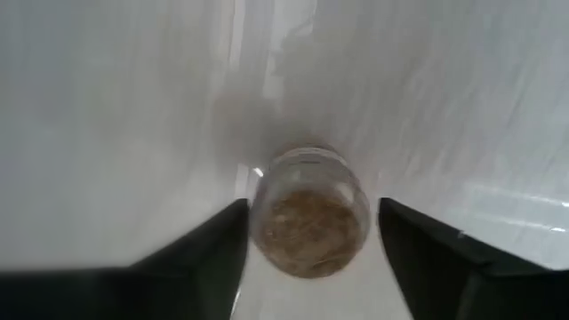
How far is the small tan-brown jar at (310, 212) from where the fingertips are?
16 mm.
